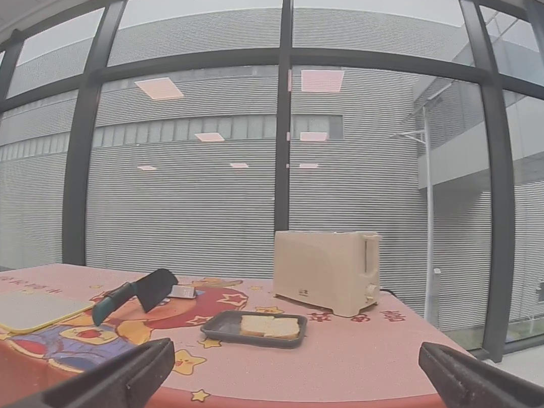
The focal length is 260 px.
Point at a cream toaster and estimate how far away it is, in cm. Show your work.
Pixel: (331, 271)
Endpoints: (325, 308), (327, 232)
Apparent size = √((327 − 325)² + (308 − 232)²) = 76 px
Physical size ≈ 15.1 cm
Depth = focal length × physical size / apparent size = 260 × 15.1 / 76 = 51.7 cm
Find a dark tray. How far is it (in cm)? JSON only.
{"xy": [223, 325], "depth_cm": 41.9}
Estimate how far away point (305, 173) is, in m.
1.50
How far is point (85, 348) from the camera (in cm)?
29.0
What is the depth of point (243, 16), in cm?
158.1
